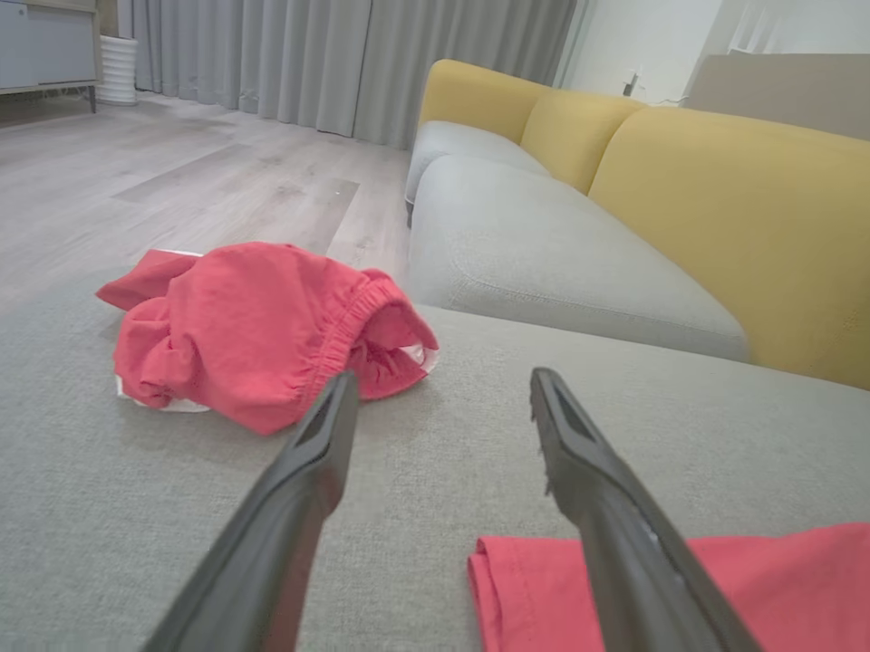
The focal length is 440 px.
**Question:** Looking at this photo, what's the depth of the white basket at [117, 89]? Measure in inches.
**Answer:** 100.1 in.

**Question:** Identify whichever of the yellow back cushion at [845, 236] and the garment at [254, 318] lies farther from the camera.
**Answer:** The yellow back cushion.

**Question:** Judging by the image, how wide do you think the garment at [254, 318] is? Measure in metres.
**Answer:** 0.108 m.

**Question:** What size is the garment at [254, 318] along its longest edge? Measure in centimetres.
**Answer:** 18.1 cm.

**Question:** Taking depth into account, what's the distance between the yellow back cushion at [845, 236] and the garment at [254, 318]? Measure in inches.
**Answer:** 34.1 in.

